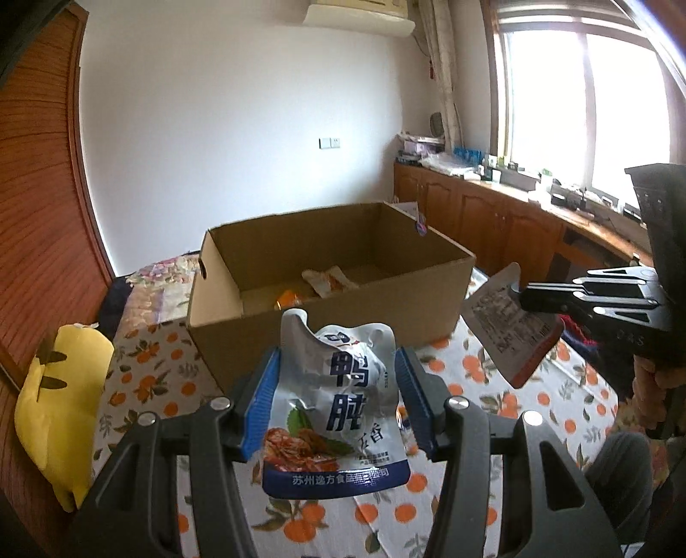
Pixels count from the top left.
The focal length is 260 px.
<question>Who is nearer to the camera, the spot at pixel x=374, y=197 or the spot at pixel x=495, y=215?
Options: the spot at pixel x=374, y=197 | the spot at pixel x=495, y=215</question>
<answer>the spot at pixel x=495, y=215</answer>
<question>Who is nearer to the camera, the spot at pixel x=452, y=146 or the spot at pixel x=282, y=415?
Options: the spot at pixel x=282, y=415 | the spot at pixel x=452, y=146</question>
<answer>the spot at pixel x=282, y=415</answer>
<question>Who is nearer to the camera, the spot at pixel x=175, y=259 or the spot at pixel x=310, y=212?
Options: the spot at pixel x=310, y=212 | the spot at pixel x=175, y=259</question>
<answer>the spot at pixel x=310, y=212</answer>
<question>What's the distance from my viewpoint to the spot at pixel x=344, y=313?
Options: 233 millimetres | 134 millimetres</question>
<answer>233 millimetres</answer>
